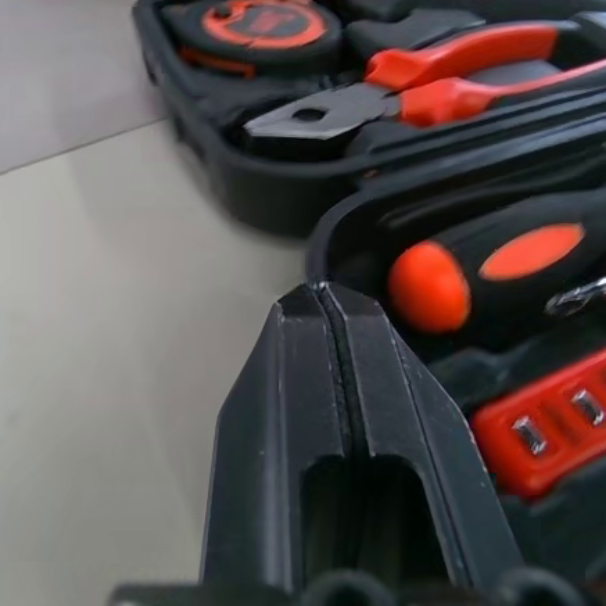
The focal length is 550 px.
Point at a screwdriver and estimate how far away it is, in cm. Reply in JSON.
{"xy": [501, 262], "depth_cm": 12.8}
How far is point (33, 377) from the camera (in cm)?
13.4
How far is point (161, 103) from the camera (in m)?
0.219
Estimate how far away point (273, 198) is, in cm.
15.4
